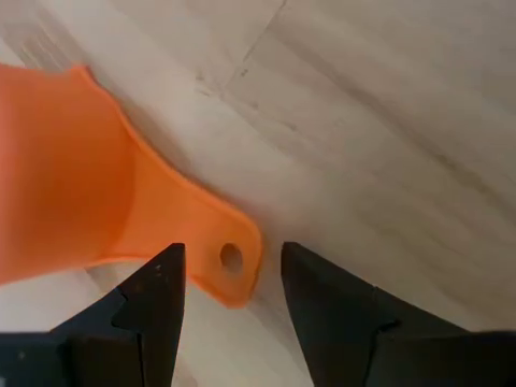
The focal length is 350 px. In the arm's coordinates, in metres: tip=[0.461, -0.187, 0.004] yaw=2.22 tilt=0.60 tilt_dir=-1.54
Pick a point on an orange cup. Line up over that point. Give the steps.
Orange cup: at (36, 192)
Spot straight below the gripper: (241, 257)
Gap right in the image ≈ -0.045 m
Gap up in the image ≈ 0.020 m
Image right, in the arm's axes = (cos(yaw), sin(yaw)) = (cos(2.22), sin(2.22)) = (-0.605, 0.797)
Image up, in the arm's axes = (-sin(yaw), cos(yaw)) = (-0.797, -0.605)
Move = gap right × image right + gap up × image up = -0.045 × (-0.605, 0.797) + 0.020 × (-0.797, -0.605) = (0.011, -0.048) m
Goal = tip + move = (0.461, -0.187) + (0.011, -0.048) = (0.472, -0.235) m
Distance to move = √(0.011² + (-0.048)²) = 0.049 m
Lined up to begin with (within 0.02 m)? 0.049 ≥ 0.02, so no
